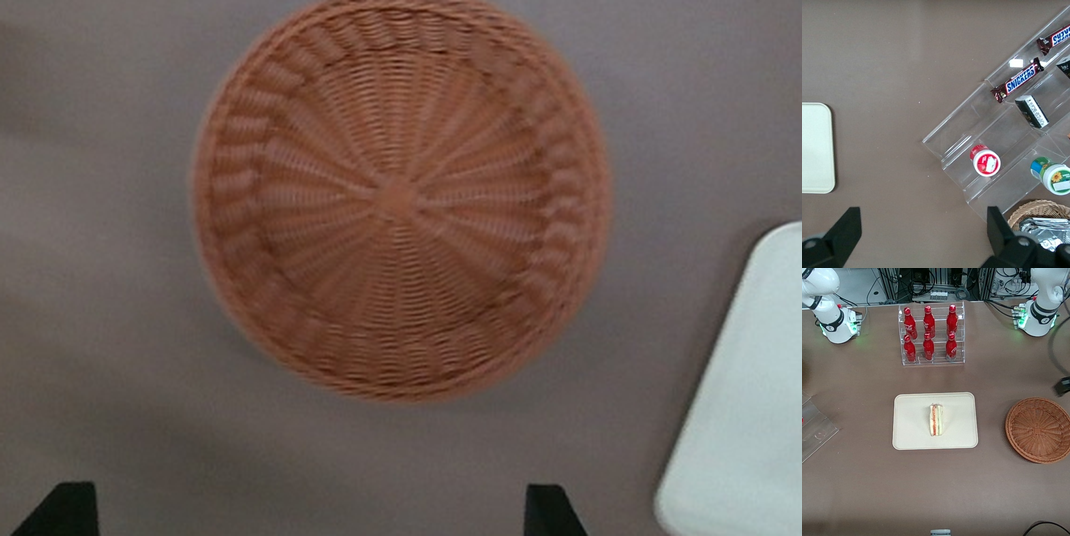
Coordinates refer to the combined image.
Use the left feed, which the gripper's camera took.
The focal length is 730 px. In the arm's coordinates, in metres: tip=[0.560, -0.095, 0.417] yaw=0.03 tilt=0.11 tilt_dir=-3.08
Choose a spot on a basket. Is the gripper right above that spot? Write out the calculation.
Basket: at (399, 194)
Where the gripper would land: (411, 241)
Gap right in the image ≈ -0.009 m
Gap up in the image ≈ 0.035 m
Image right, in the arm's axes = (cos(yaw), sin(yaw)) = (cos(0.03), sin(0.03)) = (1.000, 0.030)
Image up, in the arm's axes = (-sin(yaw), cos(yaw)) = (-0.030, 1.000)
Move = gap right × image right + gap up × image up = -0.009 × (1.000, 0.030) + 0.035 × (-0.030, 1.000) = (-0.010, 0.035) m
Goal = tip + move = (0.560, -0.095) + (-0.010, 0.035) = (0.550, -0.060) m
Distance to move = √((-0.010)² + 0.035²) = 0.036 m
Lined up (within 0.02 m)? 0.036 ≥ 0.02, so no
